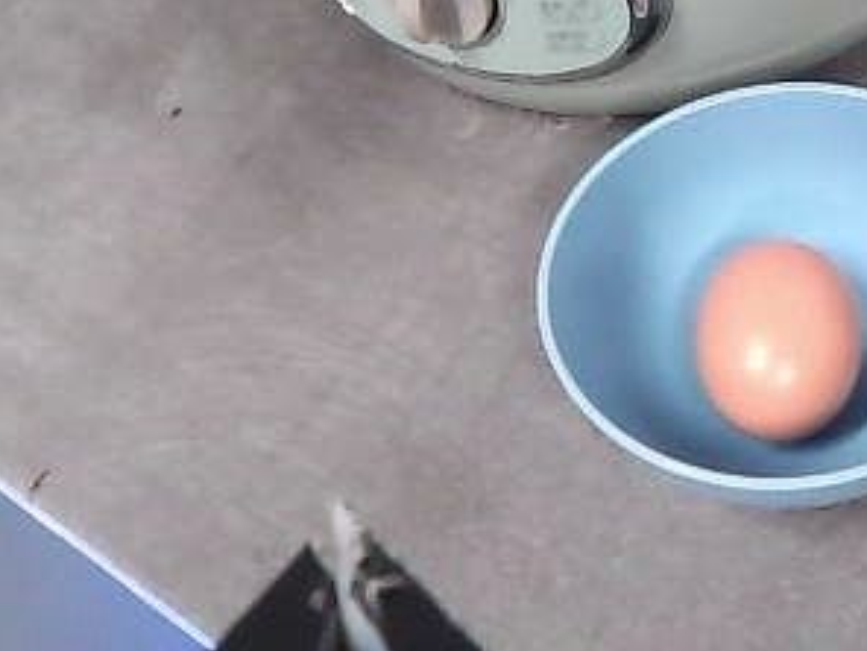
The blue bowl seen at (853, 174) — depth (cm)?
Estimated at 37.2 centimetres.
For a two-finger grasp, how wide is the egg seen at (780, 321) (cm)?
4.0 centimetres or so.
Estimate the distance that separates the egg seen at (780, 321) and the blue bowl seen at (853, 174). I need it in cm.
About 5.6 centimetres.
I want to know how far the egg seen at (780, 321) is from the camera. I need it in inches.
I'd estimate 13.7 inches.
